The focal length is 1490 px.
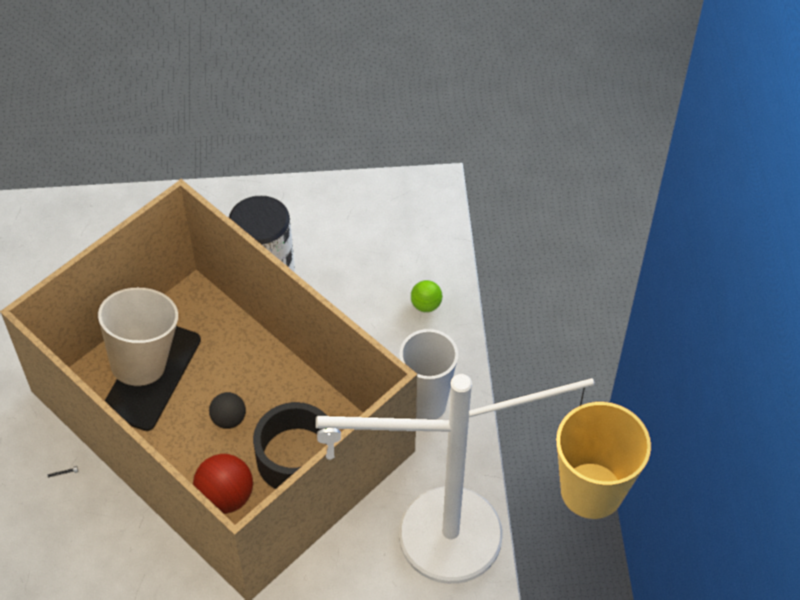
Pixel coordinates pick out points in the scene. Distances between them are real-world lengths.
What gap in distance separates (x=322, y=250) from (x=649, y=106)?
1354mm

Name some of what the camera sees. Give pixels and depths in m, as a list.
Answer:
- ball (426, 296): 1.791 m

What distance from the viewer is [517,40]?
3.141 meters

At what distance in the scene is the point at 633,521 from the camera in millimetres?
2387

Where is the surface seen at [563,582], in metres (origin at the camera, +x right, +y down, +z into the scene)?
(0.269, 0.465, 2.444)

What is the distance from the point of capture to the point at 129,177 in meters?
2.927

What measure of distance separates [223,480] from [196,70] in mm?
1637

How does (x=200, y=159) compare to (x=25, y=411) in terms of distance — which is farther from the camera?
(x=200, y=159)

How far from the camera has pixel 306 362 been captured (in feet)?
5.812

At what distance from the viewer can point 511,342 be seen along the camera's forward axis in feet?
8.893

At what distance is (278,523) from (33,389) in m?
0.387

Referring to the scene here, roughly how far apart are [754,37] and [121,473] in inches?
33.09

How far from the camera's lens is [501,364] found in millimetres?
2684

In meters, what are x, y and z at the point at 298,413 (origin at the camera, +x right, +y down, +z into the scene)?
(-0.116, 0.130, 1.695)

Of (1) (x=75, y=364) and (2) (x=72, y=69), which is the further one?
(2) (x=72, y=69)

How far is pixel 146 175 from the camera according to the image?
2930 mm

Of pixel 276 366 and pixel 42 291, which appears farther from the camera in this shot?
pixel 276 366

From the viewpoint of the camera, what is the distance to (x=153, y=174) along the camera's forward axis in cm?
293.1
